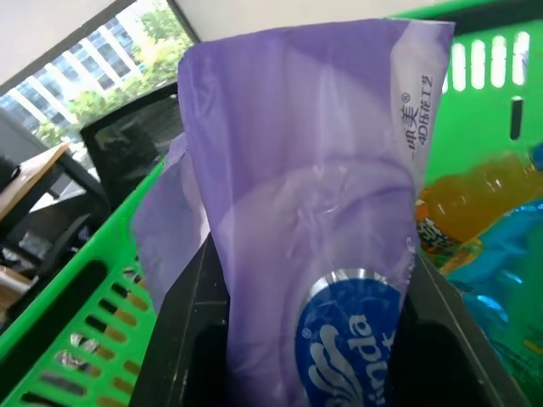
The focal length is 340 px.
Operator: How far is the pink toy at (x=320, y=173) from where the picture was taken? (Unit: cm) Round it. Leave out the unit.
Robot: not in view
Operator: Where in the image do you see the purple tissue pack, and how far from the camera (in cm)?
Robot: (x=305, y=220), 6 cm
